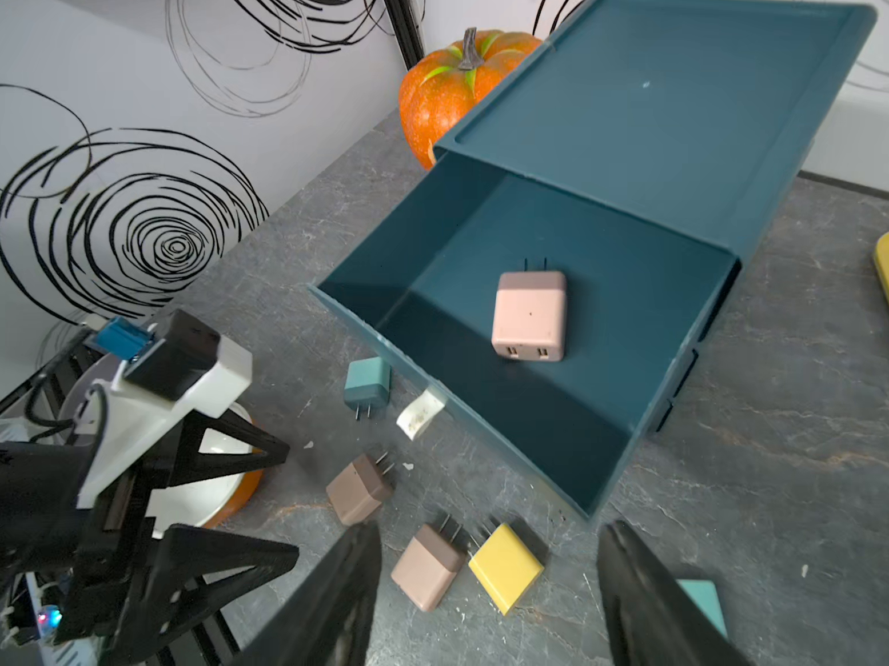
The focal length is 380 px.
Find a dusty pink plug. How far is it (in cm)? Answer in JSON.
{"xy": [531, 298], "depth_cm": 22.3}
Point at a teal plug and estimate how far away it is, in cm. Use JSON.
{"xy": [367, 374], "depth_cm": 40.6}
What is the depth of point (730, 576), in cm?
28.3
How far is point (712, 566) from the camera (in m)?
0.29
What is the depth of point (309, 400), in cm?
43.7
